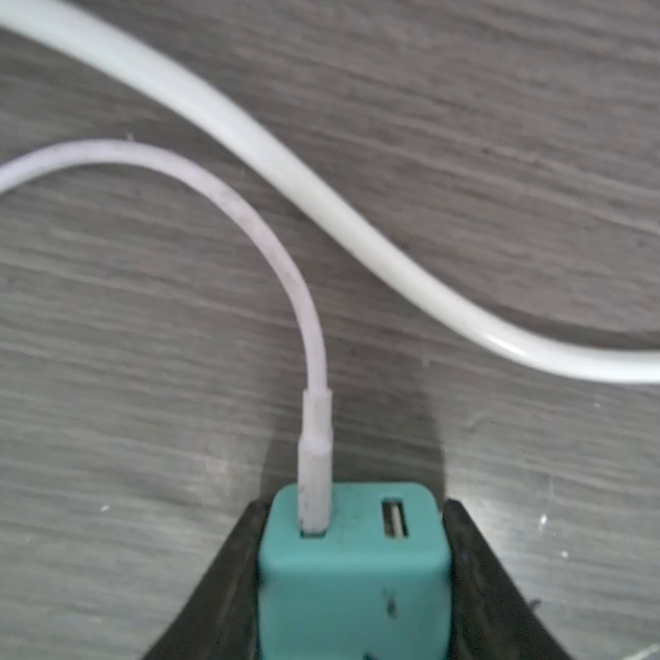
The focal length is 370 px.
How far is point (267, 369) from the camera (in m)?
0.087
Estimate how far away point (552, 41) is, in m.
0.074
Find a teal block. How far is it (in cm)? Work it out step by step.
Position in the image: (355, 598)
Edges: (259, 571), (450, 571)
Apparent span = 450 − 259 = 191 px
True span ≈ 3.6 cm
Depth = focal length × true span / apparent span = 370 × 3.6 / 191 = 7.0 cm
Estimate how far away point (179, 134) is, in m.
0.074
